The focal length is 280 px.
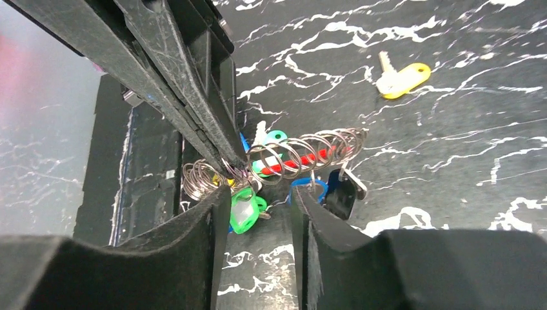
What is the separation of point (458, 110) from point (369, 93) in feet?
0.25

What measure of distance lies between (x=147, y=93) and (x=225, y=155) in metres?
0.04

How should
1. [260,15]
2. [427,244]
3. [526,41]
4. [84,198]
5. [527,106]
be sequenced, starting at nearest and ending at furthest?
[427,244]
[527,106]
[526,41]
[84,198]
[260,15]

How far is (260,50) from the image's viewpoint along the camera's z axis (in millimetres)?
324

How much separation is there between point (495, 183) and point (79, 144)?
434 mm

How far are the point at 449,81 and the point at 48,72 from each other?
1.784 ft

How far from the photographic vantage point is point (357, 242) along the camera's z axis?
0.07m

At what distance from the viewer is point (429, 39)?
27.0 centimetres

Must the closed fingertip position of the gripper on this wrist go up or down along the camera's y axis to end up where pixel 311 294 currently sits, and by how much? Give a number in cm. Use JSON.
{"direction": "down", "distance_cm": 2.1}

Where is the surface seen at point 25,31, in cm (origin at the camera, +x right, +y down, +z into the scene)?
(-44.6, -22.6, 49.7)

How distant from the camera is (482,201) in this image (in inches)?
8.11

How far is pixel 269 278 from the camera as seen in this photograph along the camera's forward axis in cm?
22.6

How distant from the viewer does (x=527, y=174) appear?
205 millimetres

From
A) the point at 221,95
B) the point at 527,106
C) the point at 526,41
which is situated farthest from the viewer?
the point at 526,41

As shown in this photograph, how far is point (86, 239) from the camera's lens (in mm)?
287

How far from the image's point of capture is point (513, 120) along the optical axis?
0.22 meters

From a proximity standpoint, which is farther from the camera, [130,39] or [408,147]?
[408,147]

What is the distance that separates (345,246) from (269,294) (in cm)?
17.9

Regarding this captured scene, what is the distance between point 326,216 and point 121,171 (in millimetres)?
283

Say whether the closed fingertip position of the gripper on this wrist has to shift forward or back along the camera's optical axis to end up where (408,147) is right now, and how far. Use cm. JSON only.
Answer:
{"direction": "forward", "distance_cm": 8.7}

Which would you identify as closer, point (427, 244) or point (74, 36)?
point (427, 244)

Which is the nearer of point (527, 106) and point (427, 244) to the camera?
point (427, 244)

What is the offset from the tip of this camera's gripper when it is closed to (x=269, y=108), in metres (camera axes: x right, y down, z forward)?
(0.004, -0.068, 0.140)

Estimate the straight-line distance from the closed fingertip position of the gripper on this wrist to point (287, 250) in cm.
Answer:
10.2

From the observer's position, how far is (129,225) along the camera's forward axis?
283 mm

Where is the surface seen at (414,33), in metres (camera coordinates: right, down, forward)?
(0.140, -0.124, 0.277)

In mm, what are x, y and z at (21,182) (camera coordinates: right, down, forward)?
(-319, 31, 350)
